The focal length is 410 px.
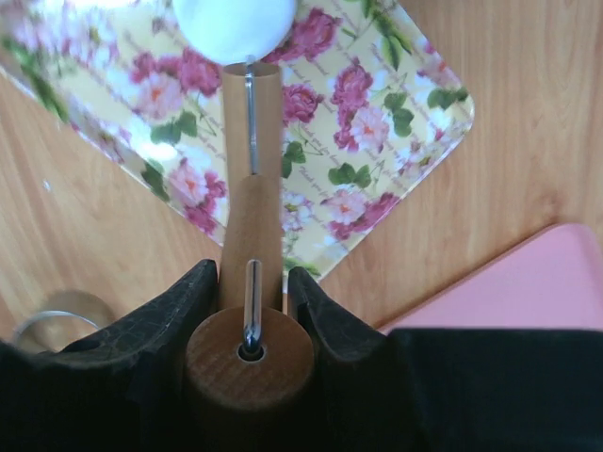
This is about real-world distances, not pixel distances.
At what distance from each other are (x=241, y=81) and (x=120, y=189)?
17.2 centimetres

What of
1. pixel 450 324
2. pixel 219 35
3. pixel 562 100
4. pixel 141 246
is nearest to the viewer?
pixel 219 35

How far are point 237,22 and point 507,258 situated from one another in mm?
313

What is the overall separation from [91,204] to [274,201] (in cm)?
20.0

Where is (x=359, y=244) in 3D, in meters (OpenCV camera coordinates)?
(0.050, 0.016, 0.360)

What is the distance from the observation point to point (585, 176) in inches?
15.11

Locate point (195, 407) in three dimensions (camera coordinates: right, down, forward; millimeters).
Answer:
(-21, 36, 79)

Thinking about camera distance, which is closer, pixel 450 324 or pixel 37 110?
pixel 37 110

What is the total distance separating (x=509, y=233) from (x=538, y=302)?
8.7cm

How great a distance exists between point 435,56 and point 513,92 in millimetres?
77

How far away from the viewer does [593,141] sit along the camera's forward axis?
373 millimetres

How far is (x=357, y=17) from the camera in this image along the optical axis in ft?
0.960

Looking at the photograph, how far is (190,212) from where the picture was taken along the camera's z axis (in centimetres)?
31.5

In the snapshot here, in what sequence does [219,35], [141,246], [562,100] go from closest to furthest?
1. [219,35]
2. [141,246]
3. [562,100]

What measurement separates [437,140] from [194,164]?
0.197m

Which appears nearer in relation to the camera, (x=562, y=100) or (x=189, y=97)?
(x=189, y=97)

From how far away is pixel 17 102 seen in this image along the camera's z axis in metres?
0.263

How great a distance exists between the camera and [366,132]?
1.063ft

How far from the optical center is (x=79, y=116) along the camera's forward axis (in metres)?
0.274

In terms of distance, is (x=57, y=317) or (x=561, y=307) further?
(x=561, y=307)

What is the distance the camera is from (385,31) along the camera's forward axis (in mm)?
301

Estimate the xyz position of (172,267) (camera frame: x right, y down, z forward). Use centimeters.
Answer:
(-10.8, 3.5, 32.9)

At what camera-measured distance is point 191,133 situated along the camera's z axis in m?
0.293
